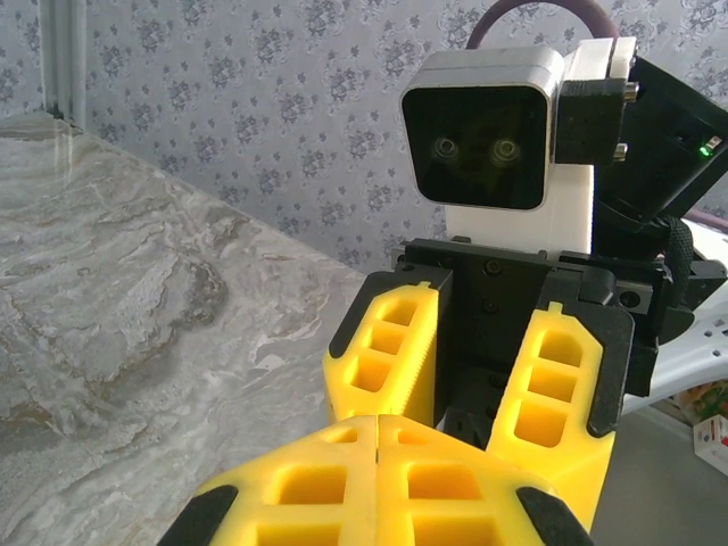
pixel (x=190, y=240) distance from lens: 605 millimetres.
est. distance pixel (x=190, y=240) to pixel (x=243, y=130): 206 millimetres.
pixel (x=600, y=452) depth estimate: 95 millimetres.
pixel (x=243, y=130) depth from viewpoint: 696 millimetres.
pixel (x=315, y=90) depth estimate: 634 millimetres.
